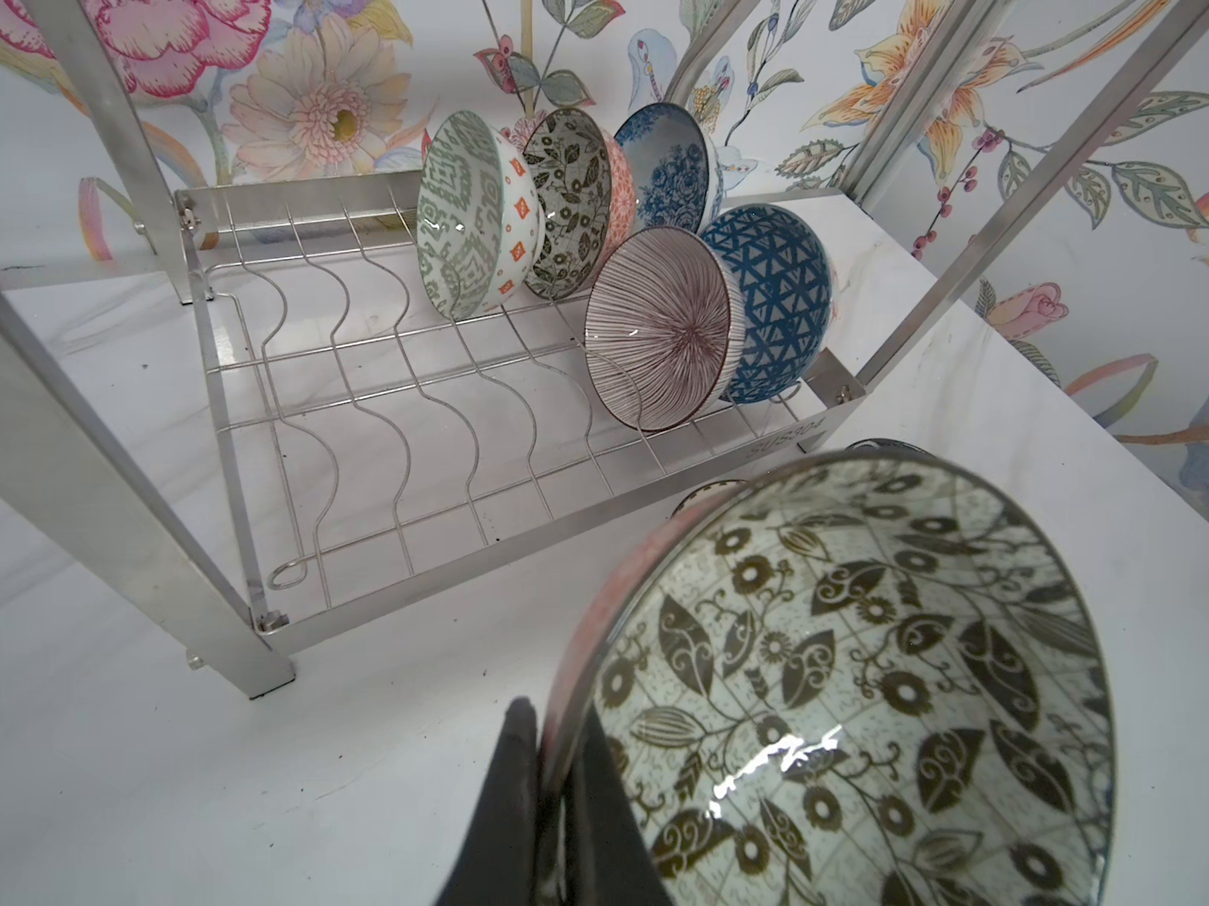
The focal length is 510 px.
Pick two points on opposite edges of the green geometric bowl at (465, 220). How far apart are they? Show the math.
Real size ≈ 12.1 cm
Opposite edges: (447, 116), (499, 304)
Size in the image = √((499 - 447)² + (304 - 116)²) = 195 px
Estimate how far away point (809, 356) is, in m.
0.298
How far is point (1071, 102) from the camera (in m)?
0.505
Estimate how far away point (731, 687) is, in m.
0.136
